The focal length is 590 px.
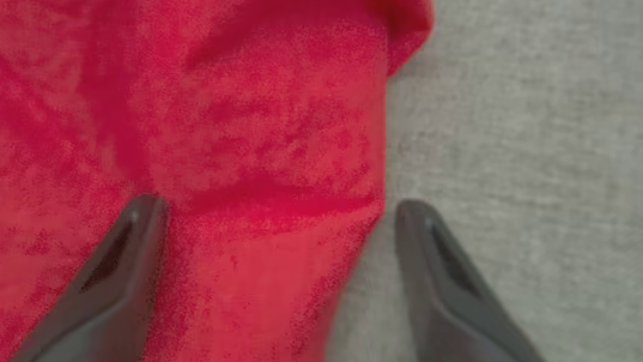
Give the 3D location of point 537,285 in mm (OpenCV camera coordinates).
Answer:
(36, 17, 101)

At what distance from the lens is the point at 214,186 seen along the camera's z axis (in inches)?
4.29

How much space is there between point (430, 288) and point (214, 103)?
0.052 meters

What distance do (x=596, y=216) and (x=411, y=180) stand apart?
0.033 meters

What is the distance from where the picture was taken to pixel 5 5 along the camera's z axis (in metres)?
0.109

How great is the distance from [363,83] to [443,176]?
0.93 inches

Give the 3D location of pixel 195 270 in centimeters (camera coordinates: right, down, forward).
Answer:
(-2.2, 1.6, 10.3)

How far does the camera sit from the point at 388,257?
0.106 m

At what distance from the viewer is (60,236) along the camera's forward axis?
4.21 inches

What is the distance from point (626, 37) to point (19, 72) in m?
0.127

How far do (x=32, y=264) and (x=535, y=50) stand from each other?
0.362 feet

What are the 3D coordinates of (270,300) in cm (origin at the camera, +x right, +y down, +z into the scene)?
(-0.9, 2.0, 9.8)

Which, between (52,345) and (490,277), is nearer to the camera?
(52,345)

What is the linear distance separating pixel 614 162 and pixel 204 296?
3.11 inches

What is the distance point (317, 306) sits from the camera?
97 millimetres

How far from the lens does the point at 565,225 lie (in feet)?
0.348

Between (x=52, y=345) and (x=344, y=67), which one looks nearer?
(x=52, y=345)

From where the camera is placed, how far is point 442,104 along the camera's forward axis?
0.123m

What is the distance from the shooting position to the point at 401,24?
122 millimetres

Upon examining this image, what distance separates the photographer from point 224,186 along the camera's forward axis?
10.9 cm
